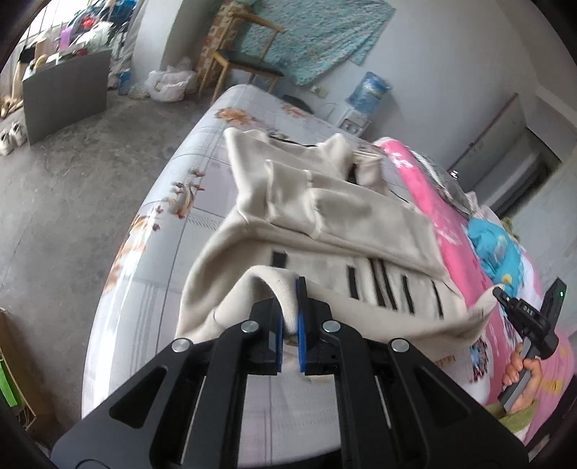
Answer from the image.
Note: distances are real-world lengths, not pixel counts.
distance from pixel (298,169) to pixel (296,300) is roughly 266 mm
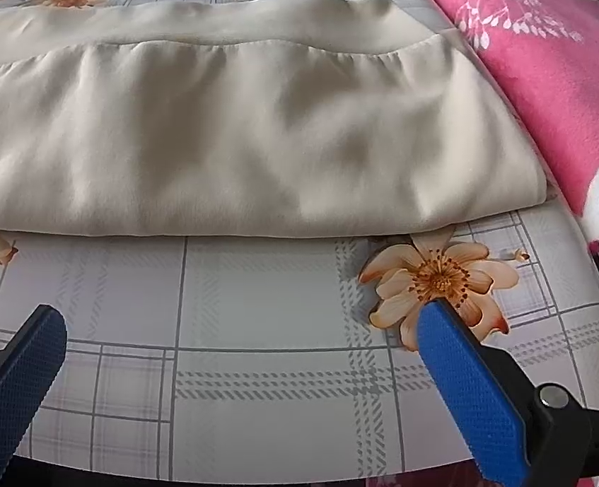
distance from pixel (346,304) to pixel (233,183) is roughly 85 mm
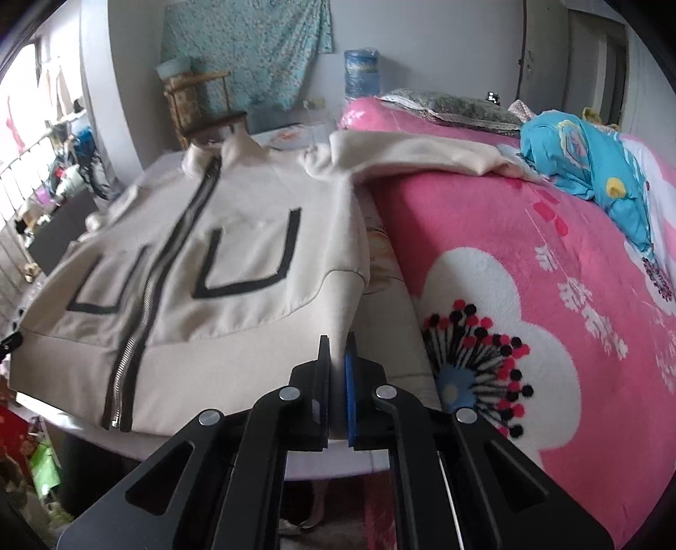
distance from pixel (192,308) to pixel (194,309) is roughly 4 mm
